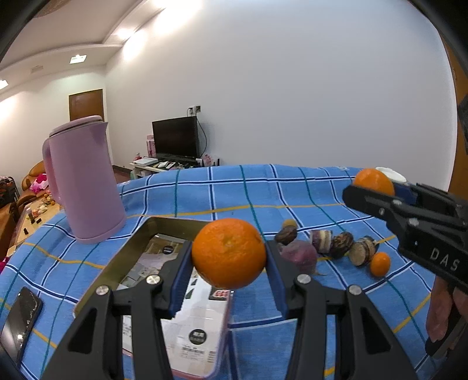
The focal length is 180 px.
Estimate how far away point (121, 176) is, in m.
3.087
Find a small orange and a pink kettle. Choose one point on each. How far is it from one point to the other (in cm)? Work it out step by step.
Small orange: pixel (228, 250), depth ≈ 9.4 cm
Pink kettle: pixel (87, 194), depth ≈ 24.0 cm
Gap in the image plane ≈ 25.1 cm
Depth gap = 24.0 − 9.4 = 14.6 cm
Total distance = √(gap in the image plane² + depth gap²) = √(25.1² + 14.6²) = 29.0 cm
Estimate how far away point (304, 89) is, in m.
1.083
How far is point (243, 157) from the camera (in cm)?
163.0
